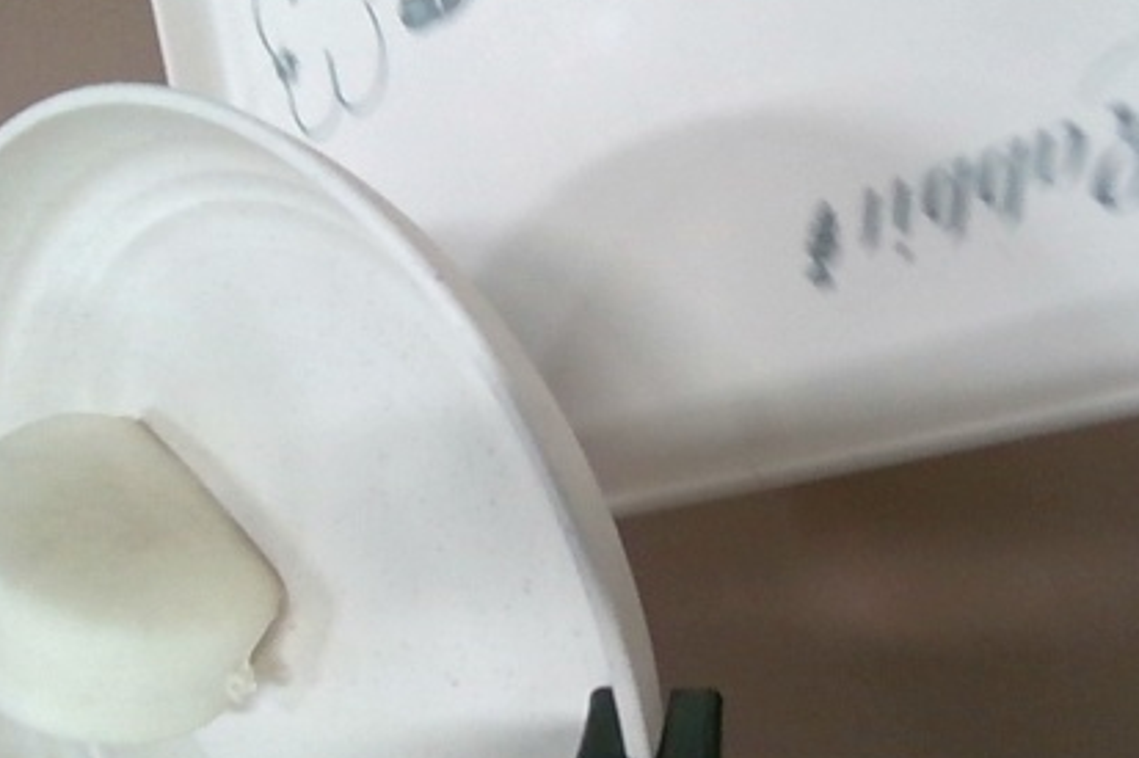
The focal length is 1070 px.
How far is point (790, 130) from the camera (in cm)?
22.6
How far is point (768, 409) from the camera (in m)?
0.23
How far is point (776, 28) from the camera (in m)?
0.23
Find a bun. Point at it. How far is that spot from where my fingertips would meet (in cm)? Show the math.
Where the fingertips would meet: pixel (656, 748), depth ≈ 16.4 cm
Bun: pixel (108, 569), depth ≈ 19.7 cm
Ahead = object depth - fingertip depth = 19.7 - 16.4 = 3.3 cm
Right of the fingertips ≈ -10.4 cm
Down from the fingertips ≈ -2.1 cm
Straight-line distance = √(ahead² + right² + down²) = √(3.3² + (-10.4)² + (-2.1)²) = 11.1 cm
